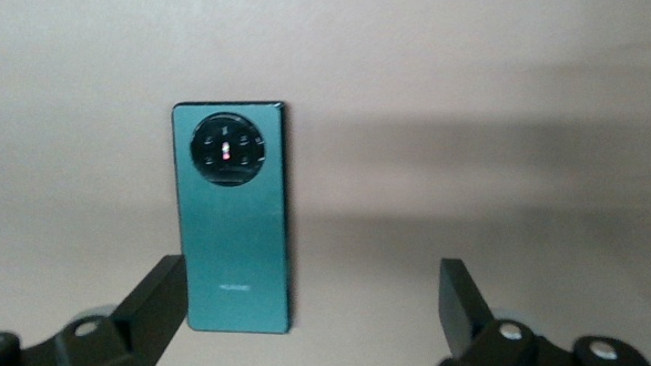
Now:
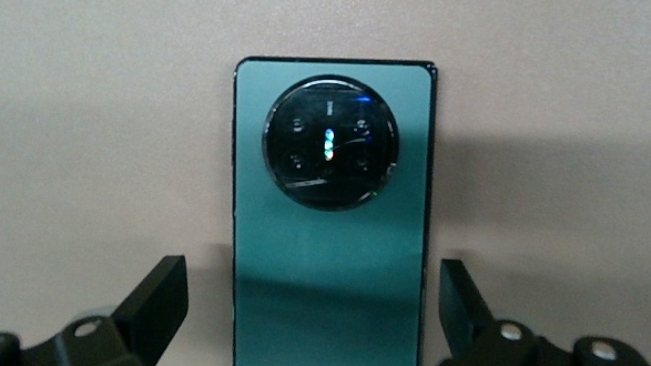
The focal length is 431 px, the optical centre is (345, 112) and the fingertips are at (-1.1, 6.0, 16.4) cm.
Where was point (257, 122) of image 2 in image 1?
[186, 140]
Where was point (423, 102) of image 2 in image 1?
[276, 125]
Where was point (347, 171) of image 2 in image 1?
[237, 164]
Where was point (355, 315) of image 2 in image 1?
[249, 241]
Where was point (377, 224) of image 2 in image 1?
[257, 194]
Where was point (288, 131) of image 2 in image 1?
[203, 144]
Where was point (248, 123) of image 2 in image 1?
[181, 141]
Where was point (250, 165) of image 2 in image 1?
[184, 165]
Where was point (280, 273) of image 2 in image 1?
[205, 222]
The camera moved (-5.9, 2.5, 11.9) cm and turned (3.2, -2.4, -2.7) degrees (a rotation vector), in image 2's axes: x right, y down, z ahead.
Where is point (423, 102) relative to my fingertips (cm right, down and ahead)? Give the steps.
In image 1: (276, 125)
Lens distortion: small
With the camera's turn undone = (276, 125) rotated by (-3.2, 2.4, 2.7) degrees = (293, 146)
Disparity in x = 293 - 423 = -130 px
Pixels from centre = 293 - 345 = -52 px
Depth = (focal length * move right - pixels from centre * move ahead) / disparity = (431 * (-5.9) - (-52) * 11.9) / (-130) = (-2542.9 - (-618.8)) / (-130) = -1924.1 / (-130) = 14.8 cm
Right of the camera = (x - centre x) * depth / focal length = (423 - 345) * 14.8 / 431 = 2.7 cm
Down from the camera = (y - centre y) * depth / focal length = (102 - 112) * 14.8 / 431 = -0.3 cm
Offset = (right, down, depth) - fingertips = (2.7, -0.3, 14.8) - (-1.1, 6.0, 16.4) = (3.8, -6.3, -1.6) cm
Between the fingers? no
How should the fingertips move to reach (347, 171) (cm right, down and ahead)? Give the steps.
In image 1: (237, 164)
Lens distortion: small
With the camera's turn undone = (237, 164) rotated by (-3.2, 2.4, 2.7) degrees = (252, 183)
Disparity in x = 252 - 347 = -95 px
Pixels from centre = 252 - 345 = -93 px
Depth = (focal length * move right - pixels from centre * move ahead) / disparity = (431 * (-5.9) - (-93) * 11.9) / (-95) = (-2542.9 - (-1106.7)) / (-95) = -1436.2 / (-95) = 15.1 cm
Right of the camera = (x - centre x) * depth / focal length = (347 - 345) * 15.1 / 431 = 0.1 cm
Down from the camera = (y - centre y) * depth / focal length = (171 - 112) * 15.1 / 431 = 2.1 cm
Offset = (right, down, depth) - fingertips = (0.1, 2.1, 15.1) - (-1.1, 6.0, 16.4) = (1.2, -3.9, -1.3) cm
Between the fingers? no
